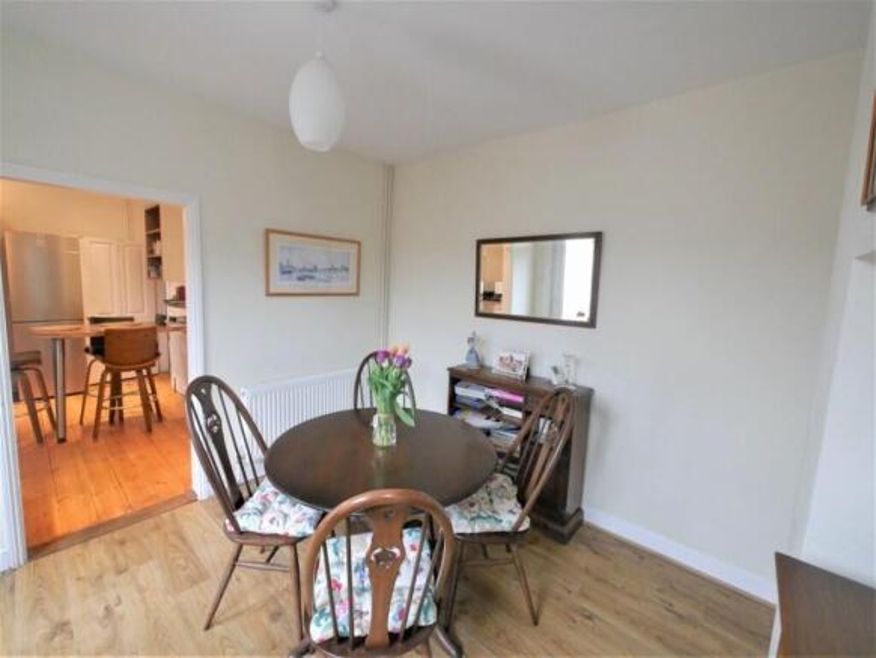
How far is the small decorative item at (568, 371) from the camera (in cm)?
227.2
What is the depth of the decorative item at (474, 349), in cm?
276.7
